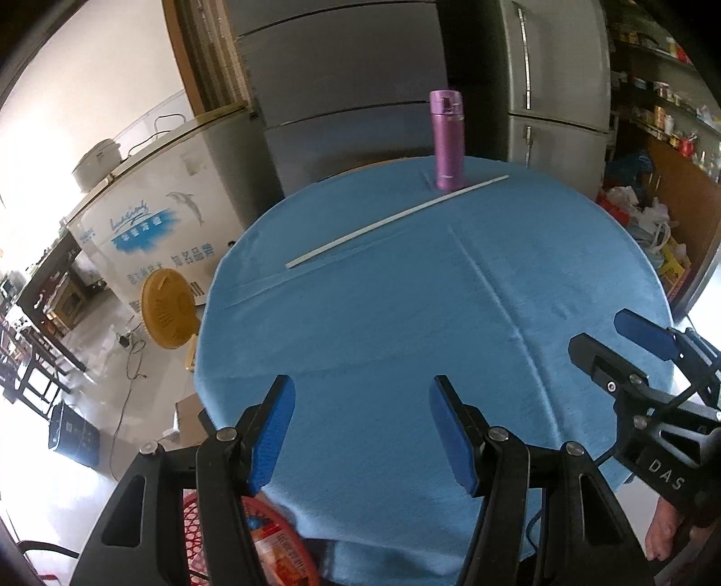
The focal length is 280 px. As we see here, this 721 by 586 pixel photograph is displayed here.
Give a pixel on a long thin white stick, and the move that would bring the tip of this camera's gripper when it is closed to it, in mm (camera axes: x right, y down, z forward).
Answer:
(395, 217), offset (64, -202, 351)

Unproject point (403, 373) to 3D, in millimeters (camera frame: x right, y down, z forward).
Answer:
(45, 67, 282)

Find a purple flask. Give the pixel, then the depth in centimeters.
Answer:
(446, 140), 44.8 centimeters

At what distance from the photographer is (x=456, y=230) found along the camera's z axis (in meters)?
0.434

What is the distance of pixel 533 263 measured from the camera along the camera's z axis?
1.165 feet

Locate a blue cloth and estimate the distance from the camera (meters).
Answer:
(406, 325), 0.322 meters

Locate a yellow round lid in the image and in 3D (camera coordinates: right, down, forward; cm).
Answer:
[169, 309], at (-75.0, -0.1, 90.3)

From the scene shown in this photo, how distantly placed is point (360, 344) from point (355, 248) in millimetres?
186

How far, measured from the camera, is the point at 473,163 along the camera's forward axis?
24.97 inches

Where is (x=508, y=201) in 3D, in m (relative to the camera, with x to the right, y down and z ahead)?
(0.304, -0.223, 0.481)

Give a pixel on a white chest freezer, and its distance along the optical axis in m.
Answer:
(153, 217), 0.874 m

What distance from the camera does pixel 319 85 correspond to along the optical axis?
0.578 meters

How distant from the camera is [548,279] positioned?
0.329 meters

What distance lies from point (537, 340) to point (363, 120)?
73.2cm

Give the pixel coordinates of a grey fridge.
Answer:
(554,81)

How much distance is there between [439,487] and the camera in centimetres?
19.9

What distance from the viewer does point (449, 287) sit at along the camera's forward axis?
1.149 feet

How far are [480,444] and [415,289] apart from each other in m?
0.302

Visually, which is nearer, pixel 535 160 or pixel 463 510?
pixel 463 510

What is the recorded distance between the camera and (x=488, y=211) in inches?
18.20

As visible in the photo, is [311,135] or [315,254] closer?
[315,254]

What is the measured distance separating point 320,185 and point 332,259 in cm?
34.0

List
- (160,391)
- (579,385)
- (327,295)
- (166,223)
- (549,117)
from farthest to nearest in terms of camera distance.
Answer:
(160,391) > (166,223) > (549,117) > (327,295) > (579,385)
